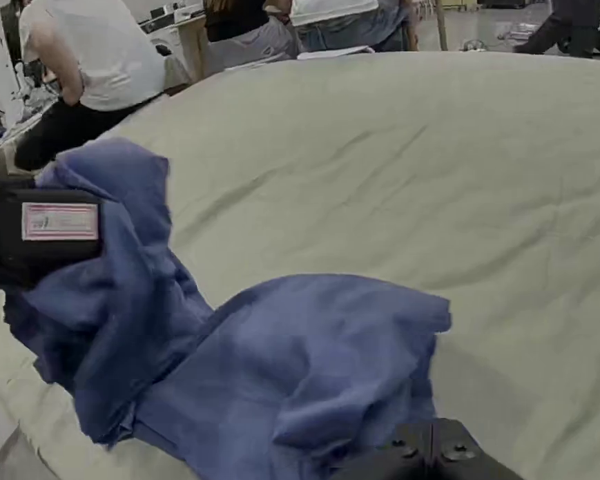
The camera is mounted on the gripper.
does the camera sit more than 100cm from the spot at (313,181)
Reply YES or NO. NO
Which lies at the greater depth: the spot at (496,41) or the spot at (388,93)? spot at (496,41)
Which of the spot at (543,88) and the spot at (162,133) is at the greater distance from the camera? spot at (162,133)
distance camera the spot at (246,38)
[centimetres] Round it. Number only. 163
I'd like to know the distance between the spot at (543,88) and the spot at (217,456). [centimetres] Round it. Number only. 73
